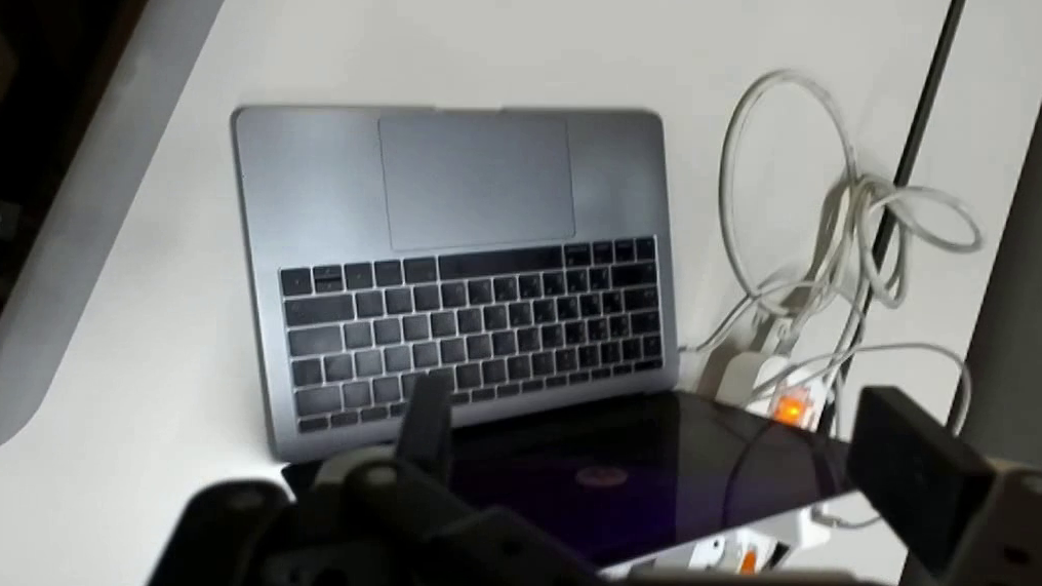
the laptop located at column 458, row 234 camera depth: 49.8 cm
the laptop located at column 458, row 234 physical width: 20.8 cm
